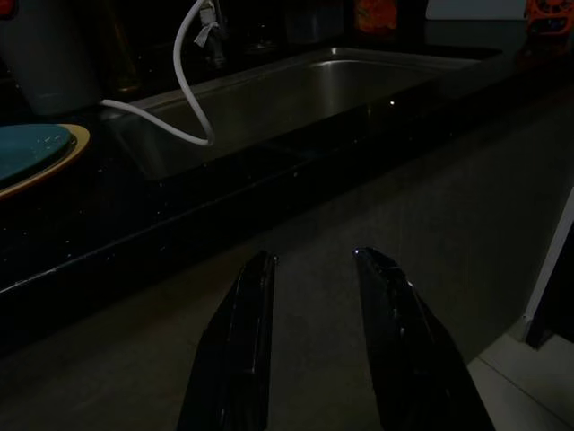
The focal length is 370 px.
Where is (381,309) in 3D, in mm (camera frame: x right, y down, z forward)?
(22, 23, 85)

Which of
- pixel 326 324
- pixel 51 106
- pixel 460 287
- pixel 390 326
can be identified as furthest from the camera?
pixel 460 287

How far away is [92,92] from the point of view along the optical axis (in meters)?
0.579

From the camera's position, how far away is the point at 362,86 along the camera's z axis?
0.754 m

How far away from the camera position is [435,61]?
2.043 ft

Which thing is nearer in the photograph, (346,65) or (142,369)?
(142,369)

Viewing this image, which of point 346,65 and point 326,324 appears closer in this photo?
point 326,324

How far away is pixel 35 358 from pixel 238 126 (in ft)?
1.833

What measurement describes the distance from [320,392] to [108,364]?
33.2 cm

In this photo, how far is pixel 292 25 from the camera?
2.637ft

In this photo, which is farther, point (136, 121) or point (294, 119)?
point (294, 119)

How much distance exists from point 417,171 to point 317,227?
0.492 ft

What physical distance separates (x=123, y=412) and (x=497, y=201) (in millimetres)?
596

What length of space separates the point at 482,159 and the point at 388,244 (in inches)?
7.41

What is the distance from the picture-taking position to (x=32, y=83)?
0.531 metres

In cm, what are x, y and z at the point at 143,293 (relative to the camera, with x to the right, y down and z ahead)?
(-11.9, 6.5, 29.4)

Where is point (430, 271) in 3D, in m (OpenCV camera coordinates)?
(0.221, 0.091, 0.564)

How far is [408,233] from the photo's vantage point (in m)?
0.482

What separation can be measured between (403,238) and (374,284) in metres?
0.407

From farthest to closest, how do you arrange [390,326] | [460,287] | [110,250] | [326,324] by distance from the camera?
[460,287]
[326,324]
[110,250]
[390,326]

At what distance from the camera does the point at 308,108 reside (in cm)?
80.4

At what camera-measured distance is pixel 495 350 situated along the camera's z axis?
3.230 ft

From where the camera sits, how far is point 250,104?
0.739m
